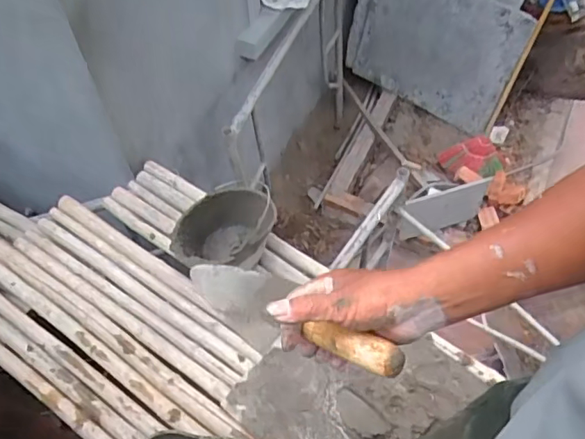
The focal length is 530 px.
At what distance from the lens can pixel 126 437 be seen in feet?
4.512

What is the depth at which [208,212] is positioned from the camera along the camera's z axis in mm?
1655

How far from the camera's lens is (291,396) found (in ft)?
4.647

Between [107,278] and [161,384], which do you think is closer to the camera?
[161,384]

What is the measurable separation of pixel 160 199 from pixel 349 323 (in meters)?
1.517

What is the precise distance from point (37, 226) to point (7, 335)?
42.8 centimetres

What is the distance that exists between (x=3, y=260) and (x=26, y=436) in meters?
0.800

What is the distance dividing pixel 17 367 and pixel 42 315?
0.527 feet

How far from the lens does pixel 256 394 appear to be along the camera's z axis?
140.8 cm

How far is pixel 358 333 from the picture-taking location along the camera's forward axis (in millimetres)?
458

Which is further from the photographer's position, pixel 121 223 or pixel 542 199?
pixel 121 223

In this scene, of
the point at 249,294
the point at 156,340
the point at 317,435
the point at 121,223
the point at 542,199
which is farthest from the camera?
the point at 121,223

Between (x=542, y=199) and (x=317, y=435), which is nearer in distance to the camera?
(x=542, y=199)

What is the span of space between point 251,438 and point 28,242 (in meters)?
0.995

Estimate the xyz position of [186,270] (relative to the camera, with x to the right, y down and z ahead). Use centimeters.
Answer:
(-32.9, 15.9, 165.9)

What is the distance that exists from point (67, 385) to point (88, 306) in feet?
0.786

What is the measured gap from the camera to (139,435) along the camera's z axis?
4.522 ft

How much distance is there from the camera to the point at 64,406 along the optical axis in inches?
55.95

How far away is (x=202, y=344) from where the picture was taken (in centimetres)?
153.3

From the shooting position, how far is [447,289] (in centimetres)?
44.1

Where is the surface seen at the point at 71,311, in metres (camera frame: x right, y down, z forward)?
(-0.658, 0.274, 1.591)

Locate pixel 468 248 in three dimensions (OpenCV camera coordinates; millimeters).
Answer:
(146, 24, 443)

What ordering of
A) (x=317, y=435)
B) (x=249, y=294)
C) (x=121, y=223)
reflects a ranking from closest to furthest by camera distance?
1. (x=249, y=294)
2. (x=317, y=435)
3. (x=121, y=223)
